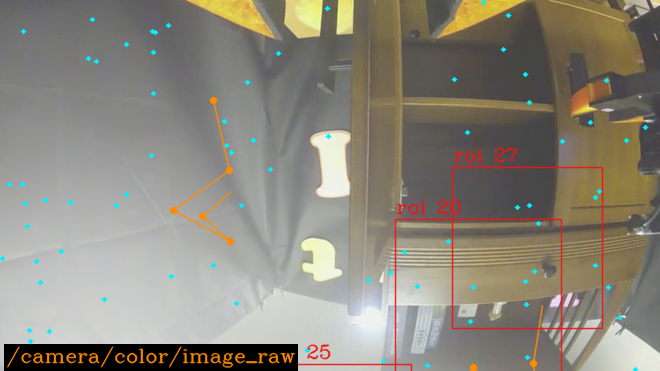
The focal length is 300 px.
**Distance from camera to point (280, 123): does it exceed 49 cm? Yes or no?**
Yes

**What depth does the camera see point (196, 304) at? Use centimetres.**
About 85.8 cm

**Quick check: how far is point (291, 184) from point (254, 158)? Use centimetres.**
About 23.8 cm

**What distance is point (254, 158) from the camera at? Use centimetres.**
About 105.3 cm

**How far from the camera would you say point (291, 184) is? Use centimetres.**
About 123.2 cm

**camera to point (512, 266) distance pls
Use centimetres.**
About 38.4 cm

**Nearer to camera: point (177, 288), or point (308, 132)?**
Point (177, 288)

